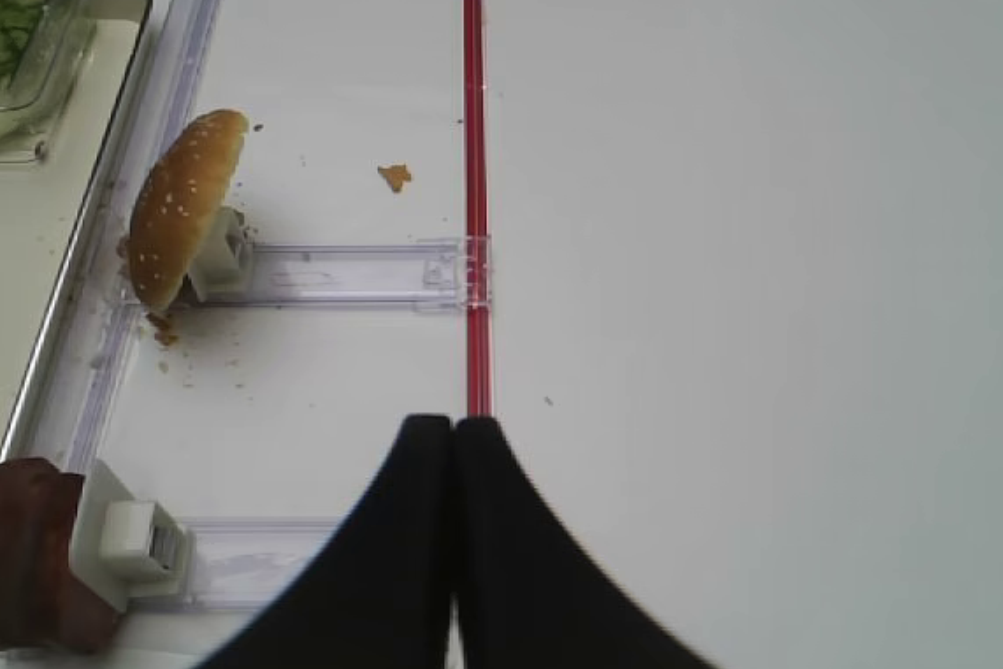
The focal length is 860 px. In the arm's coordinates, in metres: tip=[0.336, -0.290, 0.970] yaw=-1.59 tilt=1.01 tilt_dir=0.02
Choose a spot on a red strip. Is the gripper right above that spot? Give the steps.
Red strip: pixel (476, 187)
Where the gripper would land: below the image
Gap right in the image ≈ -0.002 m
Gap up in the image ≈ 0.242 m
Image right, in the arm's axes = (cos(yaw), sin(yaw)) = (cos(-1.59), sin(-1.59)) = (-0.019, -1.000)
Image up, in the arm's axes = (-sin(yaw), cos(yaw)) = (1.000, -0.019)
Move = gap right * image right + gap up * image up = -0.002 * (-0.019, -1.000) + 0.242 * (1.000, -0.019) = (0.242, -0.003) m
Target = tip + move = (0.336, -0.290) + (0.242, -0.003) = (0.578, -0.293) m
Distance to move = sqrt(0.242^2 + (-0.003)^2) = 0.242 m
Lined up (within 0.02 m)? 0.242 >= 0.02, so no
